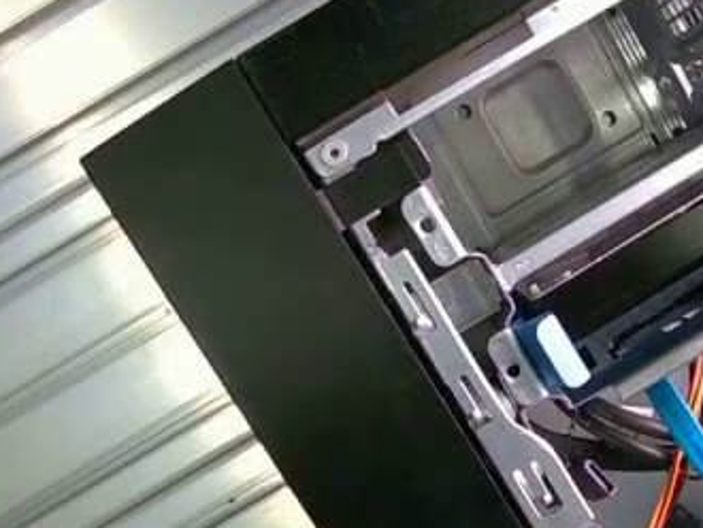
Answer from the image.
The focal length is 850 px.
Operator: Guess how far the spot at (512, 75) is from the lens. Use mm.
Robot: 326 mm
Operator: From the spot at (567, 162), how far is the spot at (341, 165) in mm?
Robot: 181 mm
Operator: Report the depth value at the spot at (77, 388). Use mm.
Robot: 350 mm
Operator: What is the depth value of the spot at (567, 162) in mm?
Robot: 326 mm
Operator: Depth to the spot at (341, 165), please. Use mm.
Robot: 168 mm
